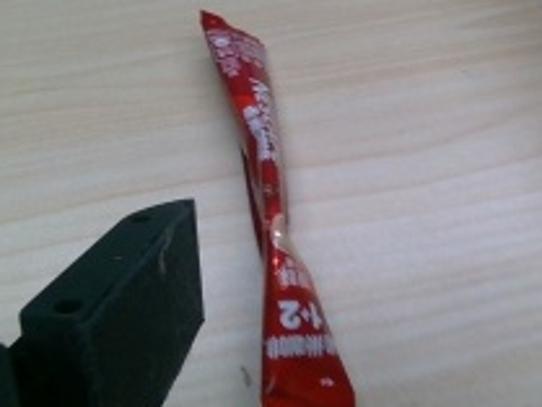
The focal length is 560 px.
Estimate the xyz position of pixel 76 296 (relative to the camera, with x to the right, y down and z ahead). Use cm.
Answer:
(-2.3, 1.1, 7.3)

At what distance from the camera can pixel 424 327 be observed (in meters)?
0.159

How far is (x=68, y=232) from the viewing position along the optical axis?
186mm

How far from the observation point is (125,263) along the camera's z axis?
8.0 cm

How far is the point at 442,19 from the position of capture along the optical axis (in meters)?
0.228

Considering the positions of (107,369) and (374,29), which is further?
(374,29)

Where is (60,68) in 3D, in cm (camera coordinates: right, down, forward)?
(-7.8, -5.1, 22.6)

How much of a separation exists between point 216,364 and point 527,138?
0.430ft

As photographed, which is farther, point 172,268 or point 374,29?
point 374,29

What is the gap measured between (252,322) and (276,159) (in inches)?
1.89

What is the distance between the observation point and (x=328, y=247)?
0.175m

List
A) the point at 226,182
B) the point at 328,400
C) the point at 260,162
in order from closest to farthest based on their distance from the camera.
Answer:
the point at 328,400 < the point at 260,162 < the point at 226,182

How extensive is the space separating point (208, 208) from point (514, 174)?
10.4 centimetres

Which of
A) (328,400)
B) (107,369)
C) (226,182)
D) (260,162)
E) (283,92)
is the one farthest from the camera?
(283,92)

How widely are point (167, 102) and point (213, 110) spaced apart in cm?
1.8

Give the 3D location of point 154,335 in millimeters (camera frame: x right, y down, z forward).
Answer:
(-16, 19, 84)

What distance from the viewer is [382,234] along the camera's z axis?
0.176 metres

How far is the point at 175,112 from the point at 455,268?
0.113 metres

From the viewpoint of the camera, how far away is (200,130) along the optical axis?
0.670 ft

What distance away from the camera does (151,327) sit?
83mm

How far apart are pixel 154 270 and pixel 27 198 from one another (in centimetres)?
12.6

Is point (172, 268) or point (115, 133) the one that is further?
point (115, 133)

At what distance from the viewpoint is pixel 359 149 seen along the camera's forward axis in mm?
195
